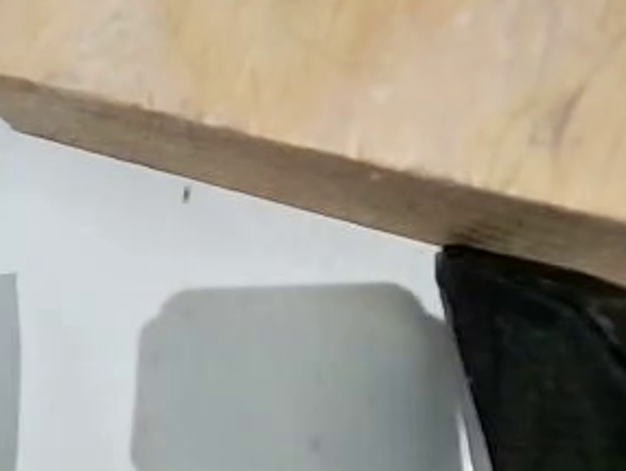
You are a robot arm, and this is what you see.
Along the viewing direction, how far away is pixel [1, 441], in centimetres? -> Depth: 10.4 cm.
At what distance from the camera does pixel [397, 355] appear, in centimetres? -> It's roughly 10.3 cm from the lens.
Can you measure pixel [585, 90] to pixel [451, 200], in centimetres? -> I'd say 1.8 cm.
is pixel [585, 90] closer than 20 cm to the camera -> yes
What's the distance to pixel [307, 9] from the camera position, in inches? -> Somewhere near 3.5 in.
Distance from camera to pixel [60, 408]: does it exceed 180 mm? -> no
